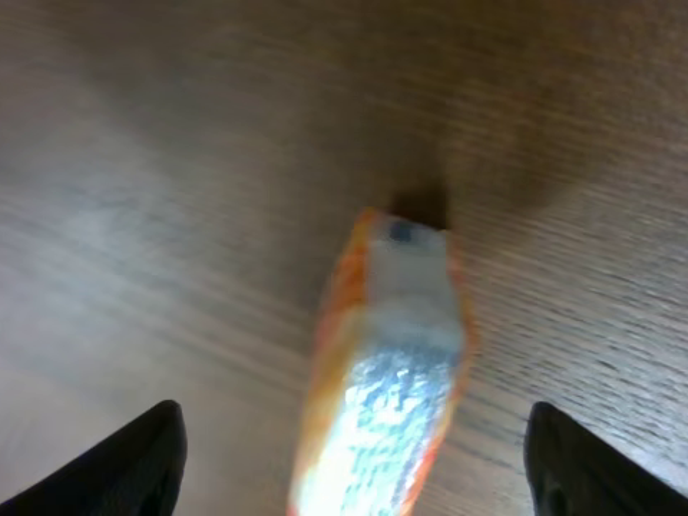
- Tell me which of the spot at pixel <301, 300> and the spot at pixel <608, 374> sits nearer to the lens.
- The spot at pixel <608, 374>, it seems.
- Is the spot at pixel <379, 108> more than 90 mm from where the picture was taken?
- Yes
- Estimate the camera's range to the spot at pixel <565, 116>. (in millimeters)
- About 104 mm.
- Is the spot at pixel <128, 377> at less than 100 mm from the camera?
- No
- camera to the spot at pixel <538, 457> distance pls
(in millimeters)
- 87 mm or so.
